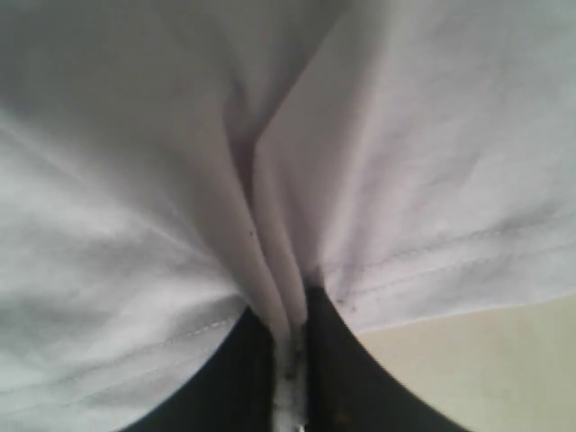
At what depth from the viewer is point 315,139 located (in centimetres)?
11.1

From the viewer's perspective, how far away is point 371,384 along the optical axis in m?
0.07

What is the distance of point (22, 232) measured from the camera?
0.12m

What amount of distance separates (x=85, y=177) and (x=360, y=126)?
7.1cm

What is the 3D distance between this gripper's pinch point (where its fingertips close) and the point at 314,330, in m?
0.03

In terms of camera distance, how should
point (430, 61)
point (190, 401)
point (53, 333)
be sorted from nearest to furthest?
1. point (190, 401)
2. point (430, 61)
3. point (53, 333)

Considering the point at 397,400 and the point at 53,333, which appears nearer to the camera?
the point at 397,400

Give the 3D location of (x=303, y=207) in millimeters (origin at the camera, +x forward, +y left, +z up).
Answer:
(116, -4, -2)

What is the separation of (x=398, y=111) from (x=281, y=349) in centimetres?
6.4

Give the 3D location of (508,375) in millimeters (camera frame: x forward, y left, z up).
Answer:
(148, -74, -58)

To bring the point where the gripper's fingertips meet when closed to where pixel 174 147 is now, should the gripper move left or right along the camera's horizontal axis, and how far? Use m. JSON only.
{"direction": "left", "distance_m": 0.028}

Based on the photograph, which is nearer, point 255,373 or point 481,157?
point 255,373

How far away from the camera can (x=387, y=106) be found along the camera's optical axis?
0.11 meters

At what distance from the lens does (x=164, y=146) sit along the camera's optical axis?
112 mm

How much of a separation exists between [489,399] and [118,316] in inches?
4.86

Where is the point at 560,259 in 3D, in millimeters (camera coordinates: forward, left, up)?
(131, -80, -18)

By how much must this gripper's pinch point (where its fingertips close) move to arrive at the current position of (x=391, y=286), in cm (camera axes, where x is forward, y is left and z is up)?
(1.2, -3.2, 0.6)

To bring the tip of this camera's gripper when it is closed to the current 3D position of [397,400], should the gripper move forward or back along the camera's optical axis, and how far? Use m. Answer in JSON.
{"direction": "back", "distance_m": 0.050}

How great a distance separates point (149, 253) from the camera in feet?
0.41

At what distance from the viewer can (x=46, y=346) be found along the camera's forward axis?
0.13 meters

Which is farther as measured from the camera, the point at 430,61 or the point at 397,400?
the point at 430,61

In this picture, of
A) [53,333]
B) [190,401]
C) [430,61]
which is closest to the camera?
[190,401]

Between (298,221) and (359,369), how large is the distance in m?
0.05

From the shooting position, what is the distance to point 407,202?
0.402 feet

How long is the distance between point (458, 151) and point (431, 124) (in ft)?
0.04

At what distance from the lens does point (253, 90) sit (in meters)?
0.11

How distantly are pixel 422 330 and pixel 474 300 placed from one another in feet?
0.07
